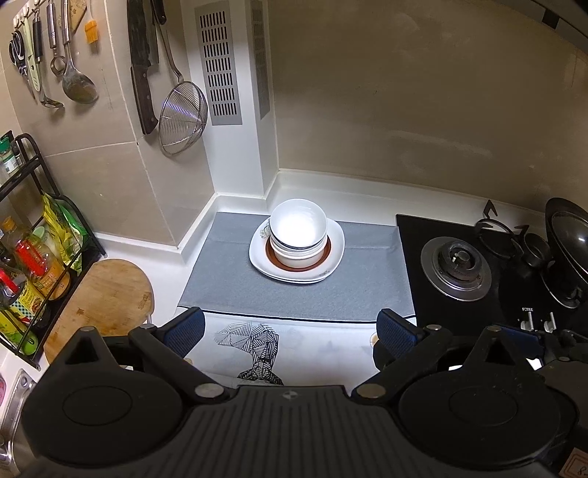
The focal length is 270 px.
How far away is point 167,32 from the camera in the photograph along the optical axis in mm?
383

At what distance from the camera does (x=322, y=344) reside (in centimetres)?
48.8

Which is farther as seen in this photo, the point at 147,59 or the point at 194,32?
the point at 194,32

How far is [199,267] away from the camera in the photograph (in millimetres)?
632

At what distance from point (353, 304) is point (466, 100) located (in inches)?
23.53

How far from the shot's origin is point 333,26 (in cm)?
49.3

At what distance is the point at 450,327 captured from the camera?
49.1 cm

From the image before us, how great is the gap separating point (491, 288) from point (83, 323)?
99.5 centimetres

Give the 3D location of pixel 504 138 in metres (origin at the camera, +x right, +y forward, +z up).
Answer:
(0.608, 0.562, 0.311)

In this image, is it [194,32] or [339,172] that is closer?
[194,32]

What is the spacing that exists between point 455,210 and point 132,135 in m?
0.860

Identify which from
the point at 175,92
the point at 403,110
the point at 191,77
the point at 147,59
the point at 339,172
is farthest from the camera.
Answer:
the point at 339,172

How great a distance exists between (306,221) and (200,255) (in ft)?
0.913

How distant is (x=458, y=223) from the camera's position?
707mm

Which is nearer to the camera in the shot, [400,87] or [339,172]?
[400,87]

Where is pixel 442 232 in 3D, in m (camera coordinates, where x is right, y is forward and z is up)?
(0.422, 0.683, 0.042)

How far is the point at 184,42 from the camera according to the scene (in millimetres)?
448

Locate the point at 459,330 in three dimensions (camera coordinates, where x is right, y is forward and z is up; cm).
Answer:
(35.6, 48.4, -17.6)

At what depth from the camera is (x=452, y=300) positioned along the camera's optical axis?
0.535 metres

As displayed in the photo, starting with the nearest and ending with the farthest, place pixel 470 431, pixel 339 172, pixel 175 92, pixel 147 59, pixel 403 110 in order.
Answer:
pixel 470 431 → pixel 147 59 → pixel 175 92 → pixel 403 110 → pixel 339 172

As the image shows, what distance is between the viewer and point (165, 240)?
1.979 feet

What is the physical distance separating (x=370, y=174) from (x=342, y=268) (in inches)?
13.01

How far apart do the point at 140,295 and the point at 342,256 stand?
0.483 m
